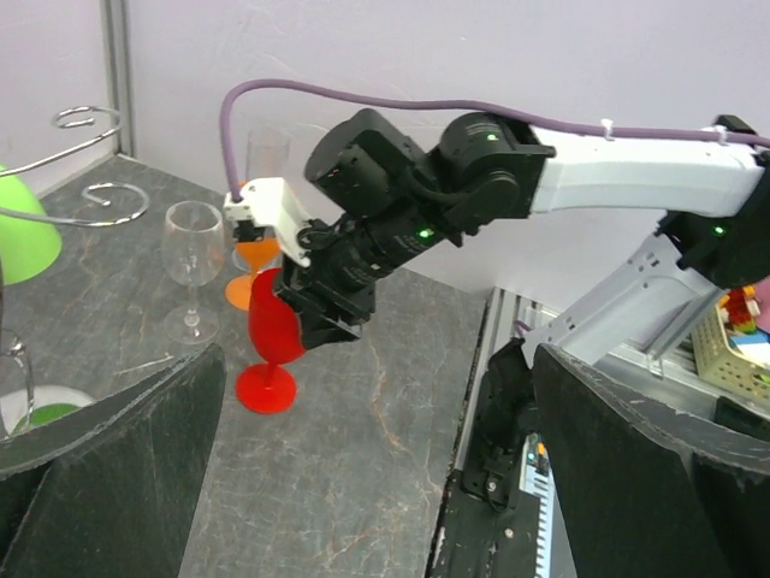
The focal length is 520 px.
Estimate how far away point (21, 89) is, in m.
0.71
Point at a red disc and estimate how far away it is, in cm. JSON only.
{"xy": [265, 384], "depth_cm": 64.3}
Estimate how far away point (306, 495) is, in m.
0.56
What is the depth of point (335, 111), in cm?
81.3
